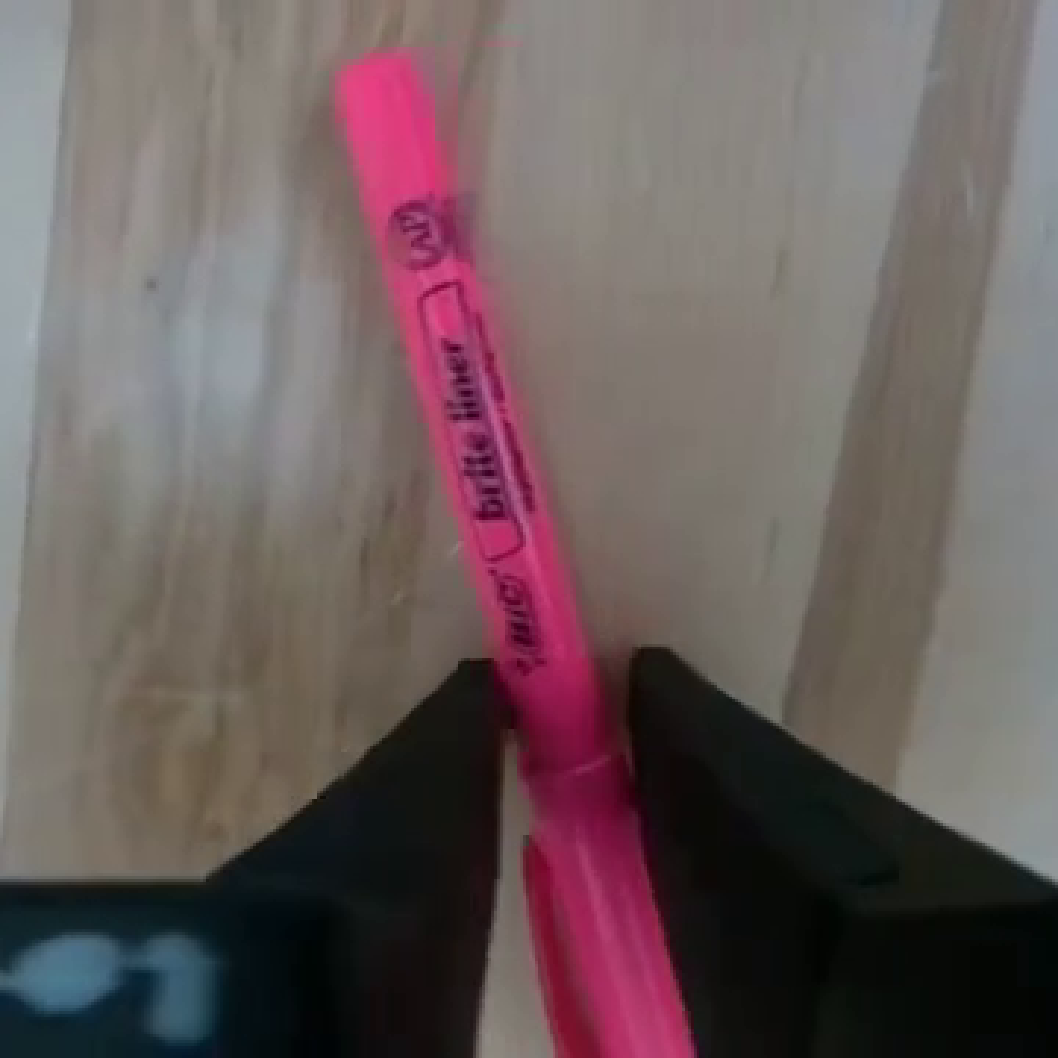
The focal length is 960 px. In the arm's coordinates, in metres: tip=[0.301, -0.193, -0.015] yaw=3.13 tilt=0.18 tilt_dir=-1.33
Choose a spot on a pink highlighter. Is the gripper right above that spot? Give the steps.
Pink highlighter: at (474, 501)
Where the gripper would land: (576, 705)
Offset right in the image ≈ -0.010 m
Offset up in the image ≈ 0.026 m
Image right, in the arm's axes = (cos(yaw), sin(yaw)) = (cos(3.13), sin(3.13)) = (-1.000, 0.012)
Image up, in the arm's axes = (-sin(yaw), cos(yaw)) = (-0.012, -1.000)
Move = offset right · image right + offset up · image up = -0.010 · (-1.000, 0.012) + 0.026 · (-0.012, -1.000) = (0.010, -0.026) m
New position = tip + move = (0.301, -0.193) + (0.010, -0.026) = (0.311, -0.219) m
Length of the move = √(0.010² + (-0.026)²) = 0.028 m
Lined up (within 0.02 m)? 0.028 ≥ 0.02, so no
